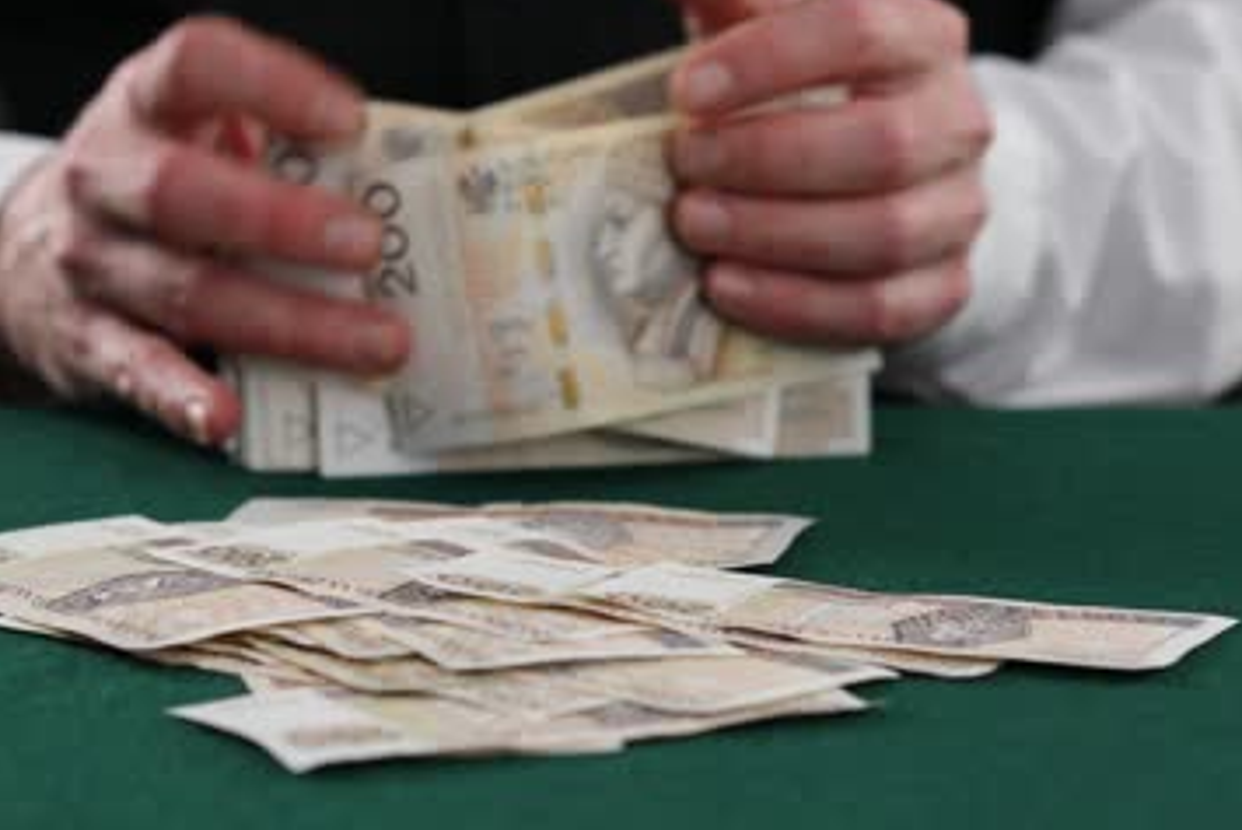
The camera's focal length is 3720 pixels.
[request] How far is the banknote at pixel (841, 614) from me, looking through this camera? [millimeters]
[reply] Around 625 mm.
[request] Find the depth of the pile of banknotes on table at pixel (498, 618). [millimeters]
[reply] Around 618 mm.
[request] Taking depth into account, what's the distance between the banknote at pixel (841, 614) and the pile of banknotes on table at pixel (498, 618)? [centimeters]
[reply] Around 5.8 cm.
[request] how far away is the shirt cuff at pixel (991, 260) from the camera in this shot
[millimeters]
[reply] Around 878 mm.
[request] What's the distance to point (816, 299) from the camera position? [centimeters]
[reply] Around 78.3 cm.
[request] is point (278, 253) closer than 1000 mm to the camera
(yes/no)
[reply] Yes.
